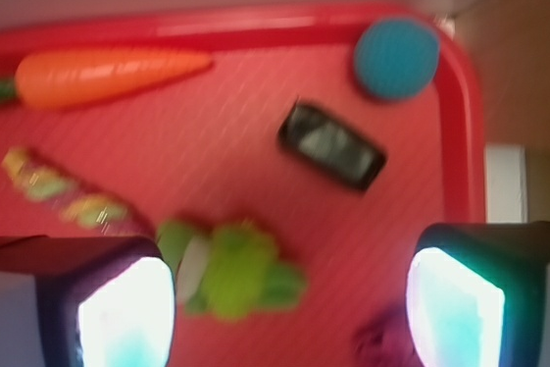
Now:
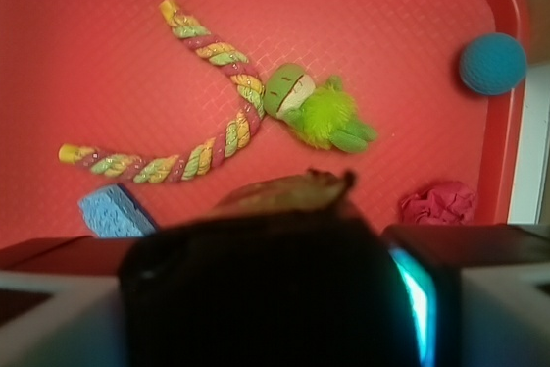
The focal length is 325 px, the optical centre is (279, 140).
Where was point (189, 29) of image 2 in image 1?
[43, 188]
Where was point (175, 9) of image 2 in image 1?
[23, 161]
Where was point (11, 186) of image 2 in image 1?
out of view
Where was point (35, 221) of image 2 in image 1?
out of view
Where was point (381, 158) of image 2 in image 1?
[322, 291]
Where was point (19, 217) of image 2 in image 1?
out of view
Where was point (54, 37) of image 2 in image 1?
out of view
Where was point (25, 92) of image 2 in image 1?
out of view
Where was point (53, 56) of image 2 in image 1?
out of view
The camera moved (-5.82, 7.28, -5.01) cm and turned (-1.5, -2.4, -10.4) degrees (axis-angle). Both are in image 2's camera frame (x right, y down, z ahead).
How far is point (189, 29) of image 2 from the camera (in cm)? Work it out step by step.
Same point in image 1: (43, 188)
Lens distortion: too large to triangulate
Depth ≈ 21.7 cm
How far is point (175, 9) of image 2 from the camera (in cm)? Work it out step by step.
Same point in image 1: (23, 161)
Lens distortion: too large to triangulate
Depth ≈ 21.8 cm
